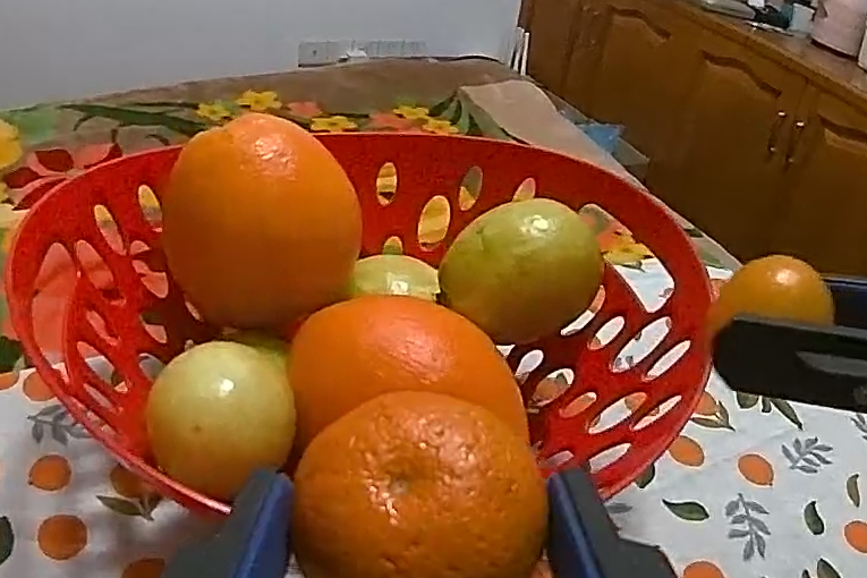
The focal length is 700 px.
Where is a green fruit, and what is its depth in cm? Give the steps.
Pixel: (520, 271)
Opposite edges: (468, 227), (584, 311)
Size in the image = sqrt((584 - 468)^2 + (311 - 227)^2) = 143 px
Actual size ≈ 5.5 cm
Depth = focal length * actual size / size in the image = 700 * 5.5 / 143 = 26.9 cm
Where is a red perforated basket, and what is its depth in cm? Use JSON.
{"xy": [99, 312], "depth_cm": 24.0}
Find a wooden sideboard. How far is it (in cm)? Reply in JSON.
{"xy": [772, 143], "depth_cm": 141.2}
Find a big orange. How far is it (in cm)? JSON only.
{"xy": [363, 347], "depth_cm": 21.9}
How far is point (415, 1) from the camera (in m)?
2.078
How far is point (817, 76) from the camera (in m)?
1.263
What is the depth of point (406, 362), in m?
0.217
